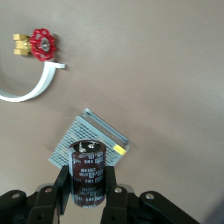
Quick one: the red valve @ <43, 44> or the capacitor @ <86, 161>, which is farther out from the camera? red valve
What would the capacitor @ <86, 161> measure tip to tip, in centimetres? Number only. 5.2
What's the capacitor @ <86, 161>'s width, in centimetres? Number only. 2.7
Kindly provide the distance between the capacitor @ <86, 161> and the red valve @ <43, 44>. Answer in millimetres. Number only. 230
